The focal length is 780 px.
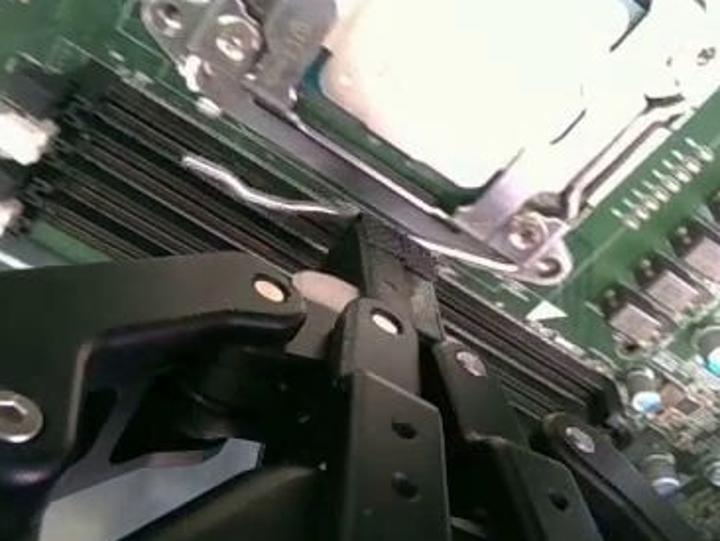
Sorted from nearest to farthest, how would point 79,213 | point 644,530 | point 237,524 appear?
point 237,524 → point 644,530 → point 79,213

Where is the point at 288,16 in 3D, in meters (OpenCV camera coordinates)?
(-0.013, -0.045, 0.139)

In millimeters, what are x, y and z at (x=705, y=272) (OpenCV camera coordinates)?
(72, 1, 167)

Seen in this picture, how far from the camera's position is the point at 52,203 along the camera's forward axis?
0.535ft

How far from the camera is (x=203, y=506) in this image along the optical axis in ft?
0.256

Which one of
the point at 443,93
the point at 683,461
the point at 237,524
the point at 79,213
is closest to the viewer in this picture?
the point at 237,524

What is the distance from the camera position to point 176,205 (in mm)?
167

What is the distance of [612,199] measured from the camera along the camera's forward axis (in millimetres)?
166

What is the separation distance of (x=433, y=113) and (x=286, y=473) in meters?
0.083

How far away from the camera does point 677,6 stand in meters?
0.138

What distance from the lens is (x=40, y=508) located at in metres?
0.072

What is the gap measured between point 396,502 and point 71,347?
3.9 centimetres

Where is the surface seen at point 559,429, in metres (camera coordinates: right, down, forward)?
(0.031, 0.025, 0.123)

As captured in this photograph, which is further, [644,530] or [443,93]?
[443,93]

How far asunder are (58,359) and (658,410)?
161 millimetres

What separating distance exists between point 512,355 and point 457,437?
0.084m

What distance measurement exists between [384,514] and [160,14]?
0.356 ft

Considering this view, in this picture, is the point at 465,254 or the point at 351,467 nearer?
the point at 351,467

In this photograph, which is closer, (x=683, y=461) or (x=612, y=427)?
(x=612, y=427)

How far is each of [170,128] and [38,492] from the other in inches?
3.97

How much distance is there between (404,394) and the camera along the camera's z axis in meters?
0.102

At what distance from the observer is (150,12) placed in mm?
146

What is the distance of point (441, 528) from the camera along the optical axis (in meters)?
0.080
